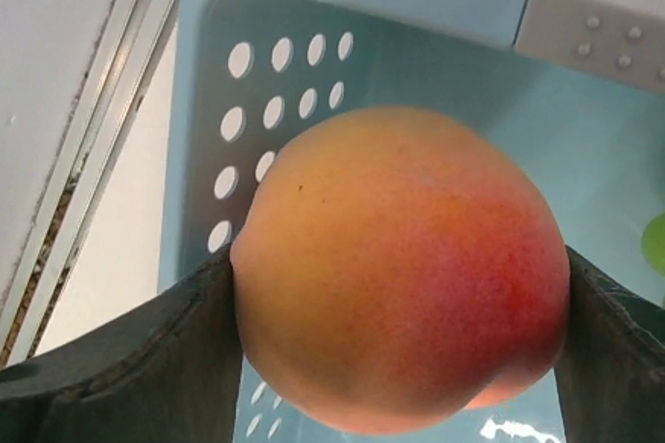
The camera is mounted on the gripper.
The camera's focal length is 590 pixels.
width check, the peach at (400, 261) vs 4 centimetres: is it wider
Yep.
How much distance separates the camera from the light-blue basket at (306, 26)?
15.0 centimetres.
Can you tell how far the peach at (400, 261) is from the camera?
10.3 centimetres.
